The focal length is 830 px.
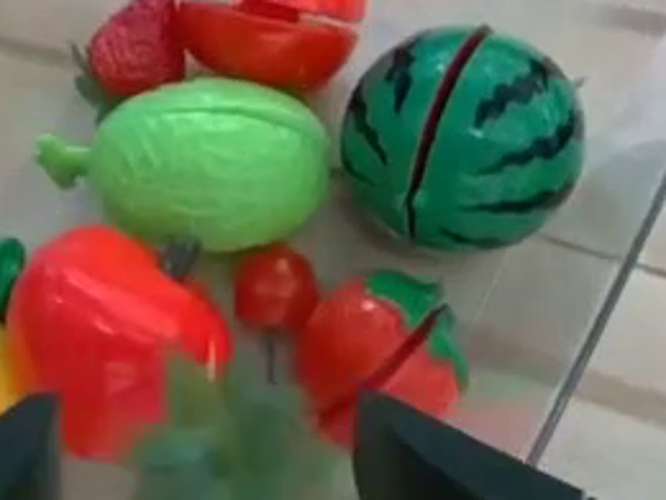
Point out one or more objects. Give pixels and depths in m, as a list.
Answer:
- watermelon (459, 134): 0.219 m

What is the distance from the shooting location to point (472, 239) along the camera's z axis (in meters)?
0.230

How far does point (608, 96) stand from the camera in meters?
0.292

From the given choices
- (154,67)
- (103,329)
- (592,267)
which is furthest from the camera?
(592,267)

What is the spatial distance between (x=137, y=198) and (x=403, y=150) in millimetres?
70

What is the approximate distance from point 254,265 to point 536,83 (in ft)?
0.278

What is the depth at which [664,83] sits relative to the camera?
29.5cm

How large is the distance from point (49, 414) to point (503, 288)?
0.195 m

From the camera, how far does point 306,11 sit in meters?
0.239

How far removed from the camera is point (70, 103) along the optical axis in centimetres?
27.1

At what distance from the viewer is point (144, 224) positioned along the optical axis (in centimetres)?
22.3

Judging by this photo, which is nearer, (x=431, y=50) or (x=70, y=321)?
(x=70, y=321)

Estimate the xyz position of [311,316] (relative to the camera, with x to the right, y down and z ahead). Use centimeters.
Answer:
(-0.7, 1.8, 23.1)

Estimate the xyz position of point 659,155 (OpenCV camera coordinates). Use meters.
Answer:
(0.099, -0.029, 0.288)

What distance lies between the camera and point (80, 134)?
26.8cm

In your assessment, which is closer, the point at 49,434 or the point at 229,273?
the point at 49,434

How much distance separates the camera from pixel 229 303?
0.810 feet

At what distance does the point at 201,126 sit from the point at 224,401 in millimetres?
72
